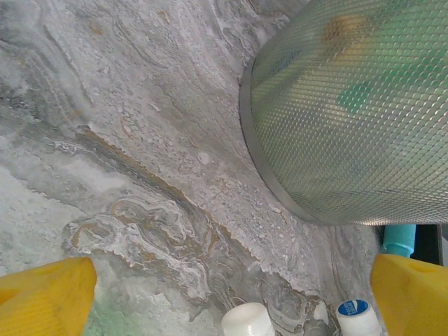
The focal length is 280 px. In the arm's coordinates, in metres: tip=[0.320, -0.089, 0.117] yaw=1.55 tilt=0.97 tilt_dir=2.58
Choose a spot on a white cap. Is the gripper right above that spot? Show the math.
White cap: at (246, 321)
Spot straight below the gripper: (135, 268)
Error right in the picture ≈ 0.060 m
Error up in the picture ≈ -0.031 m
Picture right, in the arm's axes = (cos(yaw), sin(yaw)) = (cos(1.55), sin(1.55)) = (0.021, 1.000)
Picture up, in the arm's axes = (-sin(yaw), cos(yaw)) = (-1.000, 0.021)
Move = error right * picture right + error up * picture up = 0.060 * (0.021, 1.000) + (-0.031) * (-1.000, 0.021) = (0.032, 0.059) m
Goal = tip + move = (0.320, -0.089) + (0.032, 0.059) = (0.352, -0.030) m
Length of the move = sqrt(0.032^2 + 0.059^2) = 0.067 m
Lined up (within 0.02 m)? 0.067 >= 0.02, so no
